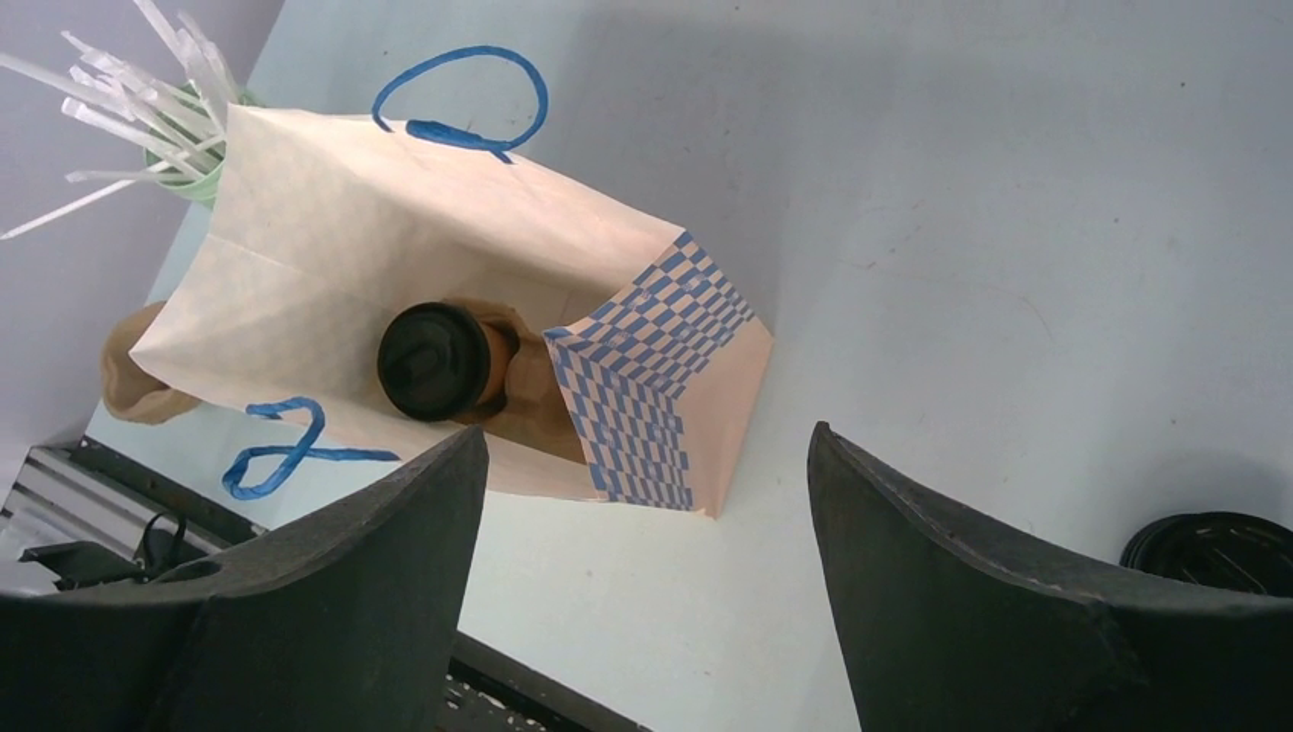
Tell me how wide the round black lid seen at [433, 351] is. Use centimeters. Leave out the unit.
8.3
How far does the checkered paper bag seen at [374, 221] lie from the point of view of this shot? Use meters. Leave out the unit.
0.462
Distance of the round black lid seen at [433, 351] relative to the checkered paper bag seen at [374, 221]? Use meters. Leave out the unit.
0.100
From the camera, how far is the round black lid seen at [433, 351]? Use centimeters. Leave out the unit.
47.6
